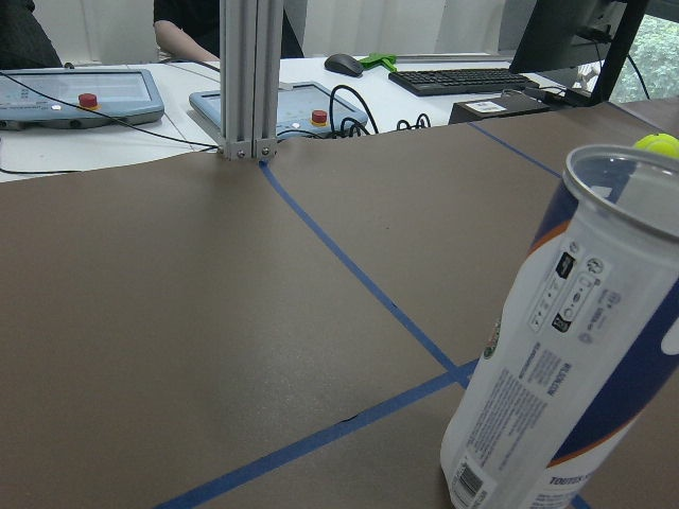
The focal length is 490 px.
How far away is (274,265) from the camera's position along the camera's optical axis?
1.488 ft

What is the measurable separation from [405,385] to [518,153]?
0.514m

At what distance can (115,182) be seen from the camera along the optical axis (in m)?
0.528

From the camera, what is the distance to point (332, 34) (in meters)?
2.757

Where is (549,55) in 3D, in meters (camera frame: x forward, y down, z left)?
(1.046, -0.428, -0.446)

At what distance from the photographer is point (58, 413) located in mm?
308

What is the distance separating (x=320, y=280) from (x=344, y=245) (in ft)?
0.205

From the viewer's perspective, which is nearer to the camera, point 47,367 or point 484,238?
point 47,367

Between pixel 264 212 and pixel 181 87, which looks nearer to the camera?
pixel 264 212

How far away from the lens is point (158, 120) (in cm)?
90.6

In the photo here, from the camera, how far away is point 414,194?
60.0 centimetres

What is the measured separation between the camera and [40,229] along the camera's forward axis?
44.9 cm

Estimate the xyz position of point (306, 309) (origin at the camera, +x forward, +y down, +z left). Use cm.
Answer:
(41.3, 4.4, 2.8)

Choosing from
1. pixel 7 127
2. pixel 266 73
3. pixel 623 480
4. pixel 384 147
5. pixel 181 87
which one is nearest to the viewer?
pixel 623 480

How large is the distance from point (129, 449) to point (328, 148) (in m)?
0.468

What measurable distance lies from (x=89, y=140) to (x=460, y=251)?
25.29 inches

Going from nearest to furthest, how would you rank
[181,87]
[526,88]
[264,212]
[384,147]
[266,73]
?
1. [264,212]
2. [266,73]
3. [384,147]
4. [181,87]
5. [526,88]

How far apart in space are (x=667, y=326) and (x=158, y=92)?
95.8 centimetres

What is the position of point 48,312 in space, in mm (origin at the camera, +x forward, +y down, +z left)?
(372, 42, 220)

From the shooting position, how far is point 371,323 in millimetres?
410

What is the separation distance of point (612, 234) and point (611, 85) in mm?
1158

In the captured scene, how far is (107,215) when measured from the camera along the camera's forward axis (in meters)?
0.480

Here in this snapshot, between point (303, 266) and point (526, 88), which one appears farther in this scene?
point (526, 88)
